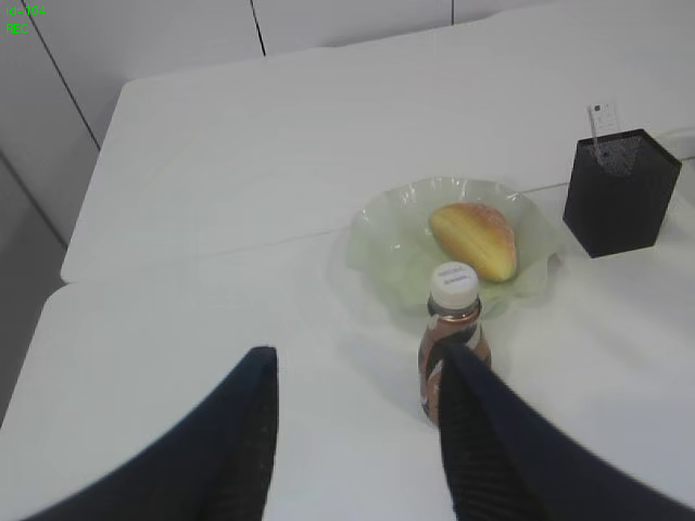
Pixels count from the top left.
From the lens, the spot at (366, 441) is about 45.3 centimetres away.
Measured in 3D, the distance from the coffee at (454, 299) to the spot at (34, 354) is 47.2 centimetres.
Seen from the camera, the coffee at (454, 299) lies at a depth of 35.5 centimetres.
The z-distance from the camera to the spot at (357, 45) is 107.9 centimetres.
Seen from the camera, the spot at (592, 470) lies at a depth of 7.2 centimetres.
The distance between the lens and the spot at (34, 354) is 57.9 centimetres.
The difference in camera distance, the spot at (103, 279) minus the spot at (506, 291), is 13.2 centimetres.
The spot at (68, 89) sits 110.1 centimetres from the camera.
